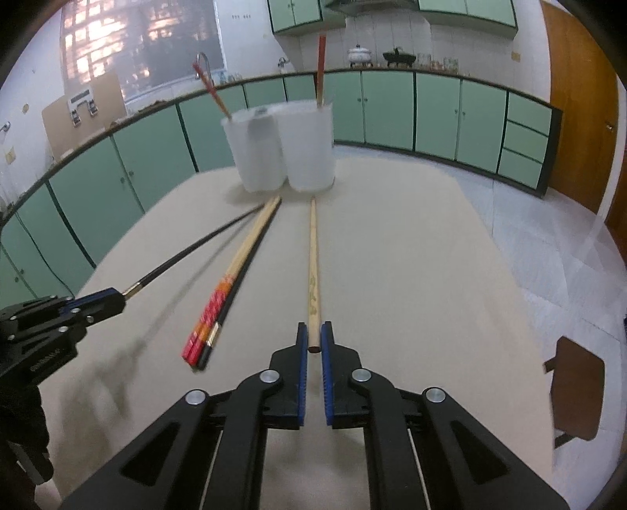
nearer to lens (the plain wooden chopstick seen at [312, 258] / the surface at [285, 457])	the surface at [285, 457]
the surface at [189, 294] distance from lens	21.5 cm
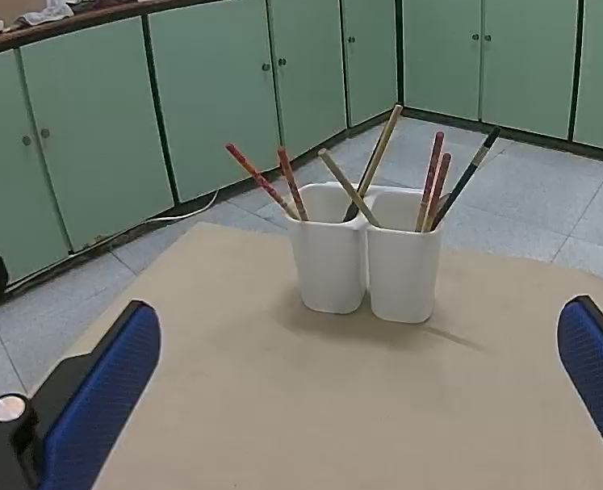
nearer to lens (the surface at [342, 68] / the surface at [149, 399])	the surface at [149, 399]
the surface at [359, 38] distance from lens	213.4 cm
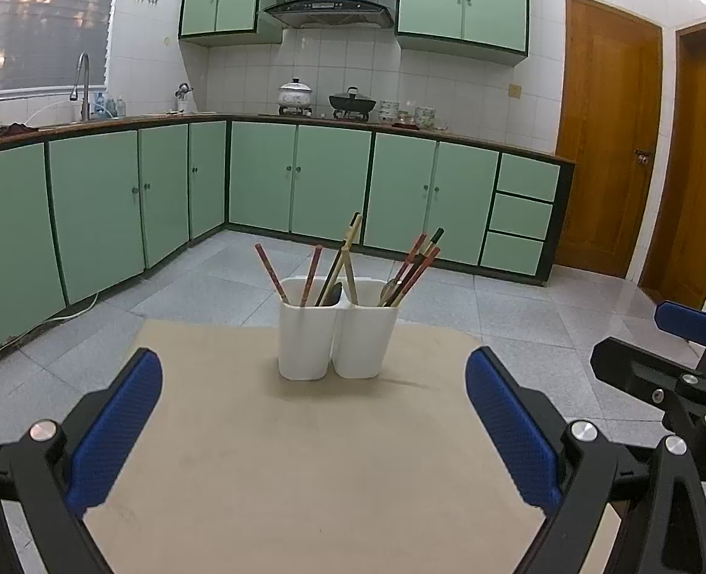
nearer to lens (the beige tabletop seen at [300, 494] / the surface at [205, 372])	the beige tabletop seen at [300, 494]
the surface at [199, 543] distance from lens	26.4 cm
